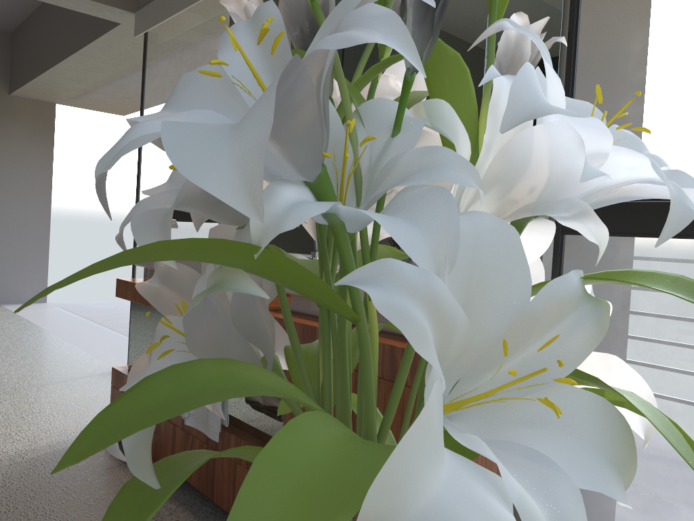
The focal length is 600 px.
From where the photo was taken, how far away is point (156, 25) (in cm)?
362

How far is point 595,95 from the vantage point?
219 inches

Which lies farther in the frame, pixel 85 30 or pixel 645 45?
pixel 645 45

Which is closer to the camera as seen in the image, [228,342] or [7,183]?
[228,342]

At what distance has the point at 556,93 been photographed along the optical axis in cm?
40

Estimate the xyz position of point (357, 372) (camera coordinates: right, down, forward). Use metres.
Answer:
(0.03, 0.29, 1.46)

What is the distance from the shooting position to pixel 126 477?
2264 mm

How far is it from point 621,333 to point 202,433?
440 cm

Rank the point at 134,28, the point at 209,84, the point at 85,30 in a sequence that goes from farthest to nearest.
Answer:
the point at 85,30, the point at 134,28, the point at 209,84

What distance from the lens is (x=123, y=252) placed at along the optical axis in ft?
0.93

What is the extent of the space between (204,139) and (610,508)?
231 inches

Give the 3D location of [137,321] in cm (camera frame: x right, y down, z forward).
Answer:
(-92, 29, 263)

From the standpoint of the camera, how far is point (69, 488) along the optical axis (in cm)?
214

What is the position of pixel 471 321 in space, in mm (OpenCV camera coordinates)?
(75, 41, 364)

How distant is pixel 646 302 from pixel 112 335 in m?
4.15

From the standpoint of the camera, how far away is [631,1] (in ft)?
18.6

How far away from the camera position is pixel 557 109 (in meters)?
0.34

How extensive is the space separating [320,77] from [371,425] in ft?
0.75

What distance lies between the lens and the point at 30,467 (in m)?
2.30

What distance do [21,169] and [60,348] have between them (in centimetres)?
318

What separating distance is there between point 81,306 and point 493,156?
285 inches

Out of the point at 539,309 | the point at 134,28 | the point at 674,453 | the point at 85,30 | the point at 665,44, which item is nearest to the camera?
the point at 539,309

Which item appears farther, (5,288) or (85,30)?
(5,288)
